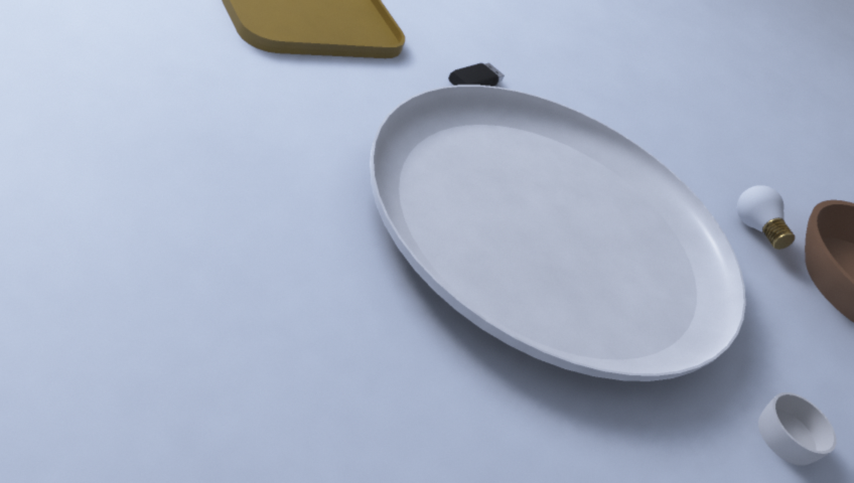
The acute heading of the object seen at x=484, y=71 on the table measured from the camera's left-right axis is 46°.
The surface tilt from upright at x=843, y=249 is 90°.
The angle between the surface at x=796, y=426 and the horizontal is 1°.
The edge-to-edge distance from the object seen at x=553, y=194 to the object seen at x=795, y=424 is 37 mm.
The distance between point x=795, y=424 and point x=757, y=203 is 188 mm.
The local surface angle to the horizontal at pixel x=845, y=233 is 56°.
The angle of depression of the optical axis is 40°.
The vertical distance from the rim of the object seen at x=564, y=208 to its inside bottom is 18 mm.
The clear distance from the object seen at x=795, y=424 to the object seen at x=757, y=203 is 151 mm.
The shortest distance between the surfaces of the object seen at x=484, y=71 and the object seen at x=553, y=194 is 23 mm.
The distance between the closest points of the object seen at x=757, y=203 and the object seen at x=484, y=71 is 204 mm.
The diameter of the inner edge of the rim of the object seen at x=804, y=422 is 36 mm.
